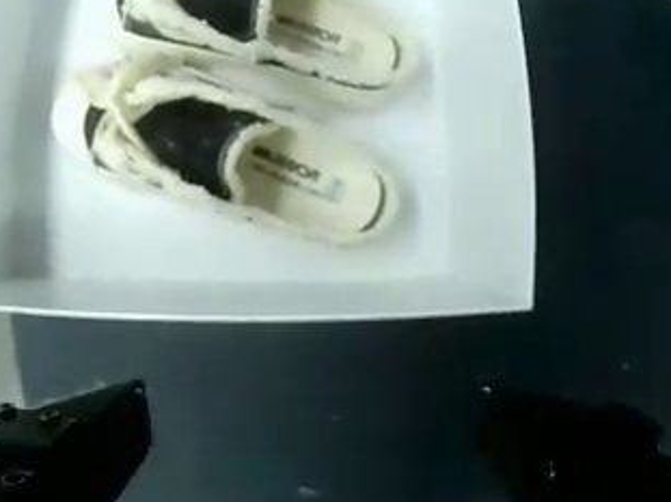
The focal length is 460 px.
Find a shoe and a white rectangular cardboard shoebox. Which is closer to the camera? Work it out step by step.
Shoe: at (165, 126), depth ≈ 27.4 cm
White rectangular cardboard shoebox: at (7, 218), depth ≈ 32.6 cm
Comparison: 27.4 < 32.6
Answer: shoe
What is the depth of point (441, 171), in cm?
34.2
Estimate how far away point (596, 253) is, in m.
0.35
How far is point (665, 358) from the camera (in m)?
0.35
